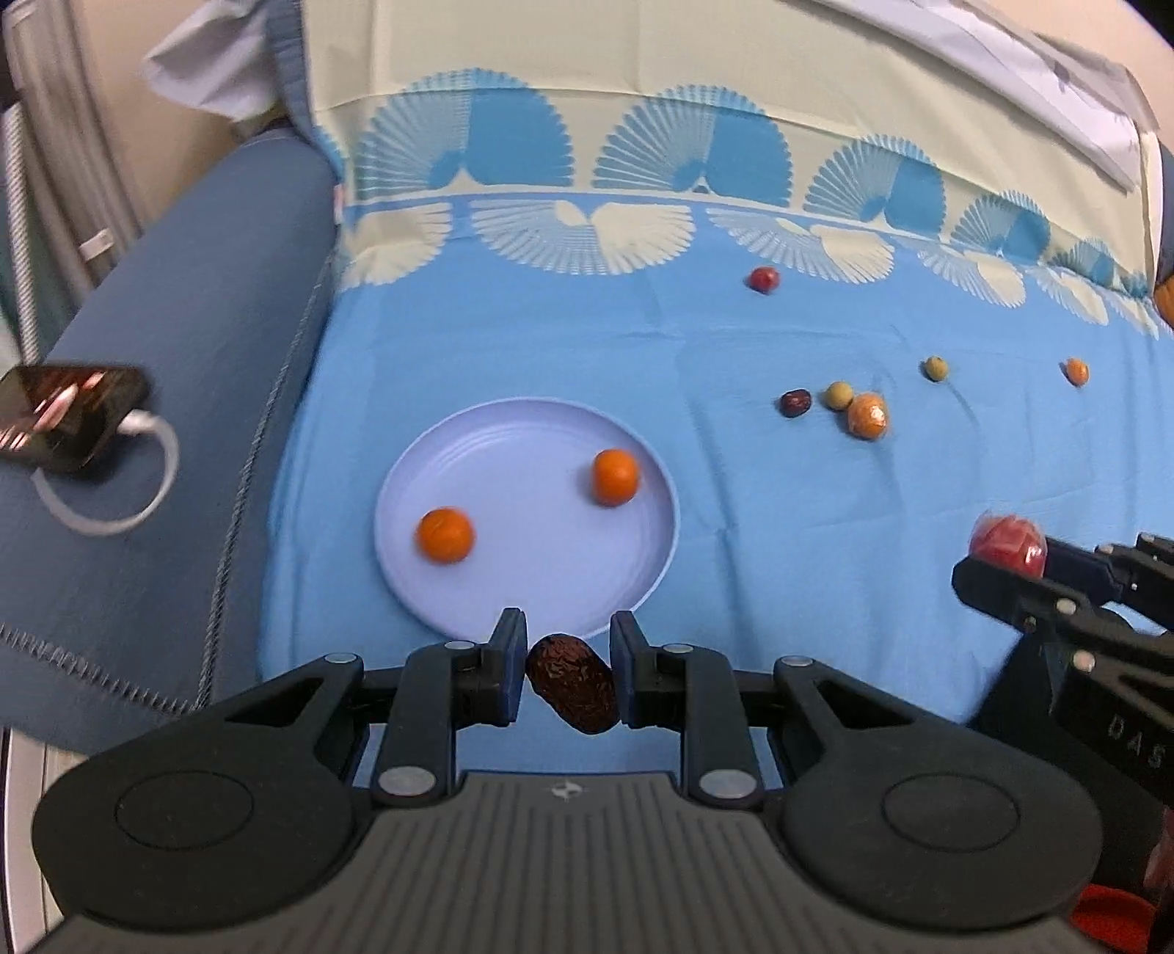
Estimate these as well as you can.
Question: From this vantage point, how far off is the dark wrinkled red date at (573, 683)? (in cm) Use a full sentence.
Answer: The camera is separated from the dark wrinkled red date at (573, 683) by 13.0 cm.

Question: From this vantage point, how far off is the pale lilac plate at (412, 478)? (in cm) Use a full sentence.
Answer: The camera is separated from the pale lilac plate at (412, 478) by 37.4 cm.

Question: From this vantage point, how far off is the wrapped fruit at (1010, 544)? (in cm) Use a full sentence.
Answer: The camera is separated from the wrapped fruit at (1010, 544) by 14.1 cm.

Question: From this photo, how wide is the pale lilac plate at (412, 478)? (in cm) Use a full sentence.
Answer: The width of the pale lilac plate at (412, 478) is 19.8 cm.

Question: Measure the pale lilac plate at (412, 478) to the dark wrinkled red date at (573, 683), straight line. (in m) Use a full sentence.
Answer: The estimated distance from the dark wrinkled red date at (573, 683) to the pale lilac plate at (412, 478) is 0.276 m.

